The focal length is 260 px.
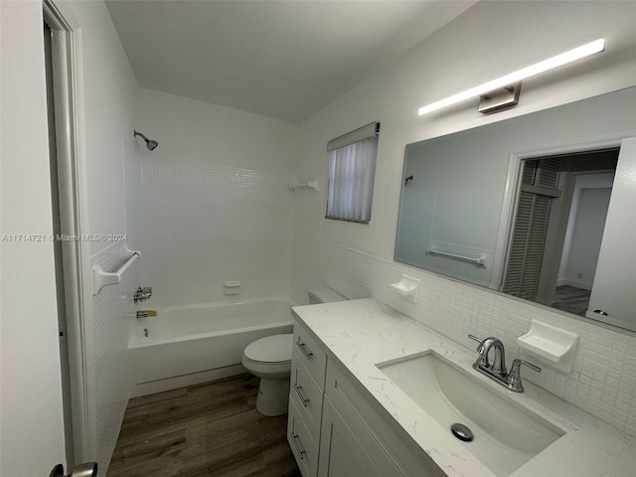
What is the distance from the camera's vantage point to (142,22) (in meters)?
1.38

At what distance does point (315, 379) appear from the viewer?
1172 millimetres

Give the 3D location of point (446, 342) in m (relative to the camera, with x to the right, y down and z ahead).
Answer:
(0.59, 0.47, 1.16)

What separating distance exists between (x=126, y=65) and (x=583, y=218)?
2.55 metres

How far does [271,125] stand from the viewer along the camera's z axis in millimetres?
2709

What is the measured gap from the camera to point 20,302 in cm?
35

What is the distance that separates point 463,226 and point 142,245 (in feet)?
8.35

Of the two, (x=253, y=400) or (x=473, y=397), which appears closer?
(x=473, y=397)

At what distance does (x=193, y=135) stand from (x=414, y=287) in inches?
91.9

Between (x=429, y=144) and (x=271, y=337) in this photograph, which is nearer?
(x=429, y=144)

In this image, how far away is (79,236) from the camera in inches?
36.7

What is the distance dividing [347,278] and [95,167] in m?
1.56

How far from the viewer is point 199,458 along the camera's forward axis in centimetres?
144

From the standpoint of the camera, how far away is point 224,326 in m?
2.68

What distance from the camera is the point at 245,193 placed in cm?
270

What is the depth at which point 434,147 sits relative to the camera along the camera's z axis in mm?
1288

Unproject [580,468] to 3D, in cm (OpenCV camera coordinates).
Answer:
(62, 54, 60)

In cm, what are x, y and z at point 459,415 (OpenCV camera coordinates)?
(53, 66, 95)

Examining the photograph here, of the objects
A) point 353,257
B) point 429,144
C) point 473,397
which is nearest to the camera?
point 473,397

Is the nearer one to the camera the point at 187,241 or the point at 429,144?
the point at 429,144

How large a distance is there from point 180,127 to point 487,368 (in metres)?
2.79

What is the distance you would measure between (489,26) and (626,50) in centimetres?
50

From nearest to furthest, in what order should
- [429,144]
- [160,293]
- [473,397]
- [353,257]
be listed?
[473,397] < [429,144] < [353,257] < [160,293]
